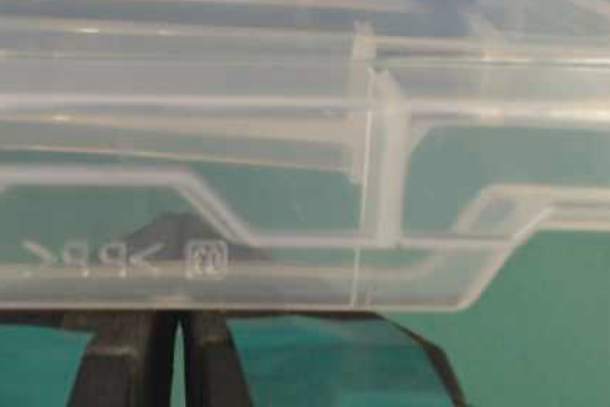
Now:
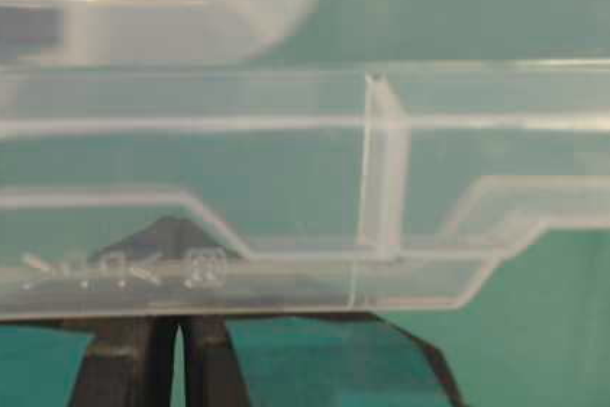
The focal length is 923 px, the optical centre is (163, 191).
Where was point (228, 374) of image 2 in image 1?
on the gripper
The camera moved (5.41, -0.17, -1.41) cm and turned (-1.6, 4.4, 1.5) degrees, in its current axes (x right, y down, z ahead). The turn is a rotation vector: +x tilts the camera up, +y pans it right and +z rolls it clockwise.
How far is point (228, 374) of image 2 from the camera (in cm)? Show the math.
Same point in image 1: it moves with the camera, so can't triangulate
Estimated depth: about 8.4 cm
